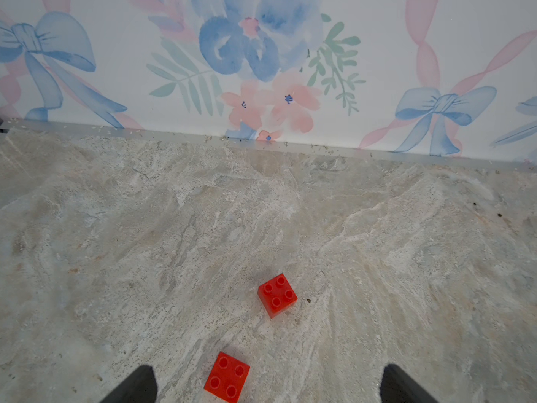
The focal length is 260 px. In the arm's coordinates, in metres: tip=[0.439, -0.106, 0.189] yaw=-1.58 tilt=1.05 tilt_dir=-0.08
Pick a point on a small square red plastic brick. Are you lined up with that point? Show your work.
Small square red plastic brick: pixel (227, 378)
Where the gripper would land, going straight down: (247, 394)
Offset right in the image: about -0.019 m
Offset up in the image: about 0.011 m
Image right, in the arm's axes = (cos(yaw), sin(yaw)) = (cos(-1.58), sin(-1.58)) = (-0.009, -1.000)
Image up, in the arm's axes = (-sin(yaw), cos(yaw)) = (1.000, -0.009)
Move = offset right * image right + offset up * image up = -0.019 * (-0.009, -1.000) + 0.011 * (1.000, -0.009) = (0.011, 0.019) m
Goal = tip + move = (0.439, -0.106) + (0.011, 0.019) = (0.450, -0.087) m
Length of the move = sqrt(0.011^2 + 0.019^2) = 0.022 m
Lined up (within 0.02 m)? 0.022 >= 0.02, so no
